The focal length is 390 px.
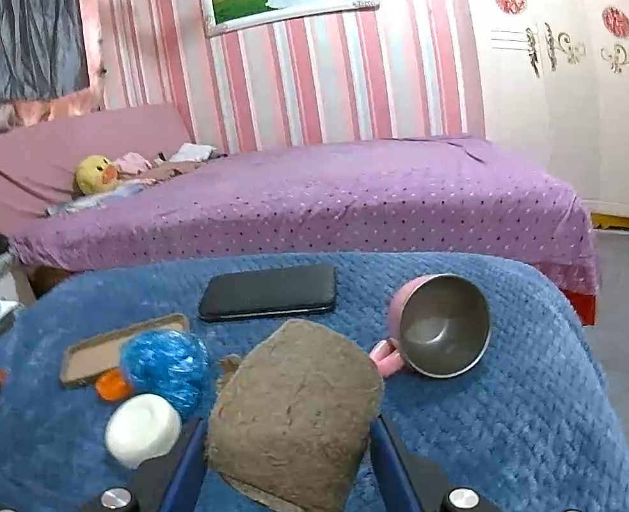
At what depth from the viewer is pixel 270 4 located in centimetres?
256.8

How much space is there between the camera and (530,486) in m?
0.173

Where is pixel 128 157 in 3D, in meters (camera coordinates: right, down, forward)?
(-1.112, -0.635, 2.177)

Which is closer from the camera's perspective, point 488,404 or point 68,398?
point 488,404

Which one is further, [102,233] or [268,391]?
[102,233]

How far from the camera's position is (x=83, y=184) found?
1.791m

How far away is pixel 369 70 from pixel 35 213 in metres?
2.329

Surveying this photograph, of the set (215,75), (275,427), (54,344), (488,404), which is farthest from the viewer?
(215,75)

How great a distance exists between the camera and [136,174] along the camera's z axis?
2147mm

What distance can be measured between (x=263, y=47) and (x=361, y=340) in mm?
2942

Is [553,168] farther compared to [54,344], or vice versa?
[553,168]

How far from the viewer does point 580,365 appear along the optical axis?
0.873 feet

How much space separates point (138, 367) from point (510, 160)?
1417 mm

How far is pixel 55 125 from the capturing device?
1747 millimetres

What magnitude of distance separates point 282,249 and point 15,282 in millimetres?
1141

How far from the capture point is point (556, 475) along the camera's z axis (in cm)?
17.5

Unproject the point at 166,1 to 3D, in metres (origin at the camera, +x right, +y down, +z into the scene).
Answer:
(-1.164, -2.200, 2.651)

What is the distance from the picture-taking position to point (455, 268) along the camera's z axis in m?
0.433

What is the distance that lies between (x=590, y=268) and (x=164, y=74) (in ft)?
10.605

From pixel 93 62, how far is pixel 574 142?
2.900 meters

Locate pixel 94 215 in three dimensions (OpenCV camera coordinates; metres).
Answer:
(-0.847, -0.185, 1.368)

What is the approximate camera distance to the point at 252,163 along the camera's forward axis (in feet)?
6.465

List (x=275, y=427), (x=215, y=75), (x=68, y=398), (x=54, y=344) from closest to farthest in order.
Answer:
1. (x=275, y=427)
2. (x=68, y=398)
3. (x=54, y=344)
4. (x=215, y=75)
